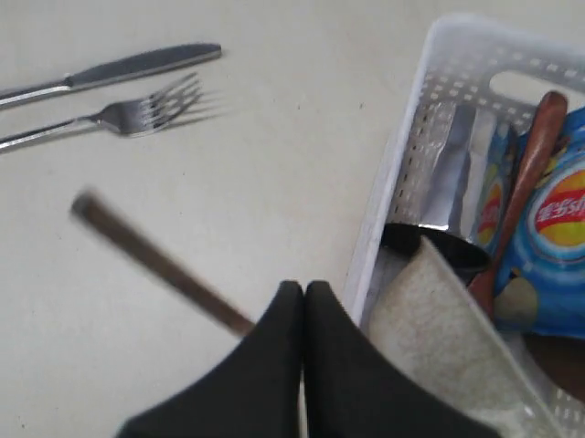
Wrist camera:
From where this photo was taken, how far away is pixel <299, 222> (centimetres)?
Answer:
28.0
Now determine: pixel <79, 213> or pixel <570, 242>, which is farther from the camera?
Answer:
pixel <79, 213>
What's the range from the camera to pixel <204, 67> (centimetres)?
Answer:
30.7
How far back from the lens is pixel <321, 170> (centimetres)?
Answer:
29.1
Estimate the distance from the camera to pixel <580, 292>. Answer in centimetres.
Answer:
19.5
Does the gap between the lens and pixel <308, 65> exceed 10 cm? Return a boolean.
Answer:
true
What distance separates pixel <79, 213> from pixel <580, 292> (centimetres)?
Answer:
26.4
